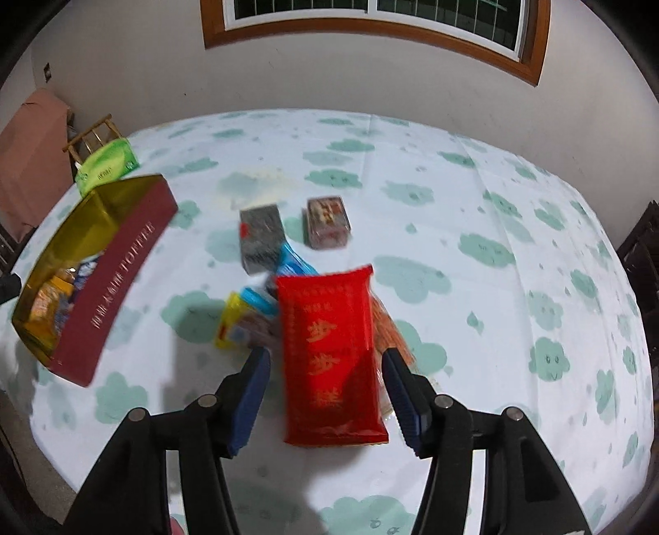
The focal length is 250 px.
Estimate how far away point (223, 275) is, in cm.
20.4
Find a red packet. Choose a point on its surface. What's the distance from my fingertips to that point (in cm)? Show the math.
Where the fingertips would meet: pixel (326, 354), depth ≈ 12.9 cm
Red packet: pixel (333, 405), depth ≈ 12.7 cm
Ahead = object depth − fingertip depth = 12.7 − 12.9 = -0.2 cm
Right of the fingertips ≈ 0.3 cm
Down from the fingertips ≈ 3.0 cm
Straight-line distance = √(ahead² + right² + down²) = √((-0.2)² + 0.3² + 3.0²) = 3.0 cm
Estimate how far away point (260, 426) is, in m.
0.139
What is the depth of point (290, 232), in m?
0.231
